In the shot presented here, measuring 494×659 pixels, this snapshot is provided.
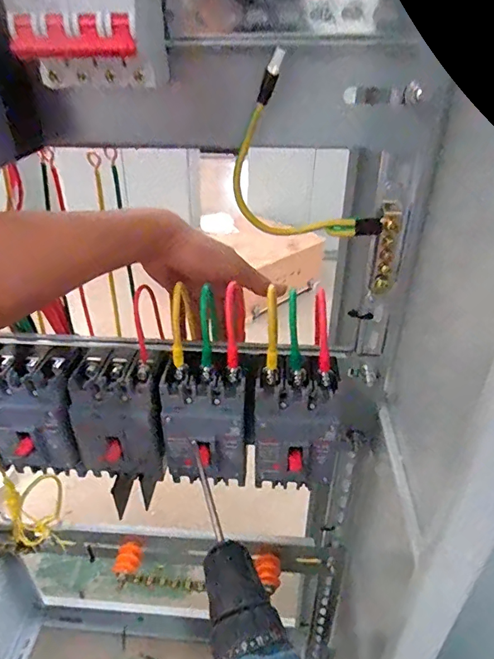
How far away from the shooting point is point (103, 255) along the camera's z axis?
33.8 cm

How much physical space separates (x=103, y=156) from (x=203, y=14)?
0.148 m

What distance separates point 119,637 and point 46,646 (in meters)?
0.163

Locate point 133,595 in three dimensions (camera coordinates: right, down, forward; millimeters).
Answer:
(-284, 666, 1105)

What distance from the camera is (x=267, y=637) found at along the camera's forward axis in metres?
0.266

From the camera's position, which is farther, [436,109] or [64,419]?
[64,419]

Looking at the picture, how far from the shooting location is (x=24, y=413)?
16.08 inches

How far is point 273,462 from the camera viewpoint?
40.7 centimetres

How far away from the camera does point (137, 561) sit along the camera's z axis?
60.6cm

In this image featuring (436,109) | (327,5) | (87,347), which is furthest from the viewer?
(87,347)

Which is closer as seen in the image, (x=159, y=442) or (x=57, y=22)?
(x=57, y=22)

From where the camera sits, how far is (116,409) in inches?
15.69

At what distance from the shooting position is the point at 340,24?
0.285m

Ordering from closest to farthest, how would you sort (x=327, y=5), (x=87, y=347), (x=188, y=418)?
(x=327, y=5)
(x=188, y=418)
(x=87, y=347)

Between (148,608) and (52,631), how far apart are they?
22.1 centimetres

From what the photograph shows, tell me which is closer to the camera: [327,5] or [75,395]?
[327,5]

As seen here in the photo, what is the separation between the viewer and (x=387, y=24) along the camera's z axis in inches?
11.11

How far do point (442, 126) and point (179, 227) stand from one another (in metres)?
0.219

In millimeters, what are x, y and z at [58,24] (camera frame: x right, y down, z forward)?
(-101, -163, 237)

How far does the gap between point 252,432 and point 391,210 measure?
0.717ft

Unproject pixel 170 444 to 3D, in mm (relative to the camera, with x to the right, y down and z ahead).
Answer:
(-71, 107, 412)

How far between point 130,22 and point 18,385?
1.016 feet

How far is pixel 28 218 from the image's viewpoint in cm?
29.3
